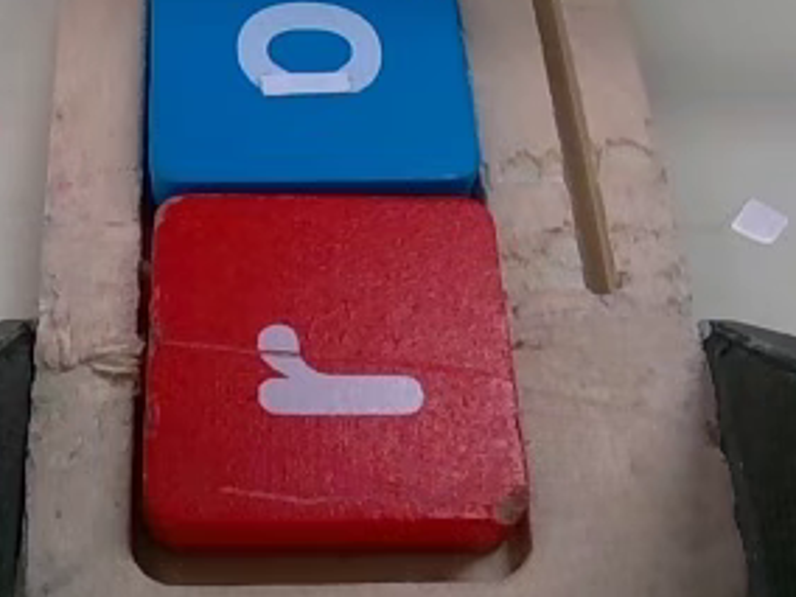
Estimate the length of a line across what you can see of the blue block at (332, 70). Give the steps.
Actual size ~ 3.1 cm
Edges: (149, 70), (466, 70)
Apparent size = 466 - 149 = 317 px
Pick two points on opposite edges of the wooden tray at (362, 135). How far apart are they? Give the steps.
Actual size ~ 6.0 cm
Edges: (51, 135), (648, 135)
Apparent size = 648 - 51 = 597 px
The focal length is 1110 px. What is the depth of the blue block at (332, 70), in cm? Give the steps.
Distance = focal length * actual size / apparent size = 1110 * 3.1 / 317 = 10.9 cm
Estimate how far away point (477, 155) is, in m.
0.105
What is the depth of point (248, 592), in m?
0.089
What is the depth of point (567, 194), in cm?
10.8
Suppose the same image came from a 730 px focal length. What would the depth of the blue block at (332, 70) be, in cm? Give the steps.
Distance = focal length * actual size / apparent size = 730 * 3.1 / 317 = 7.1 cm
